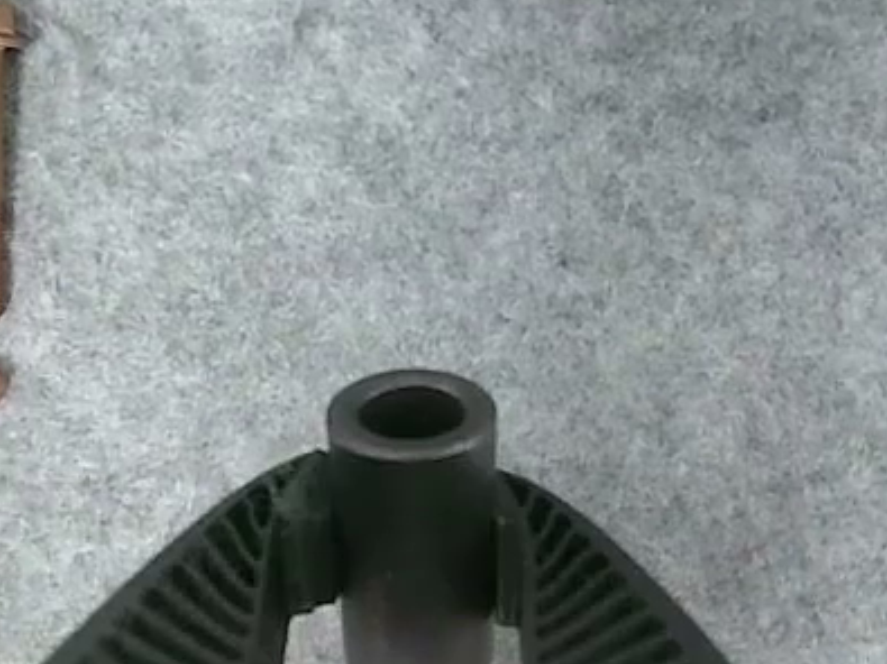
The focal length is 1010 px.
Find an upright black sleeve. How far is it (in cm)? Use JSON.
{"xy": [414, 575], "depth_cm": 11.9}
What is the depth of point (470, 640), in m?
0.13
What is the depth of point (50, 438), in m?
0.26
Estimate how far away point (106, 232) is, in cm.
24.7
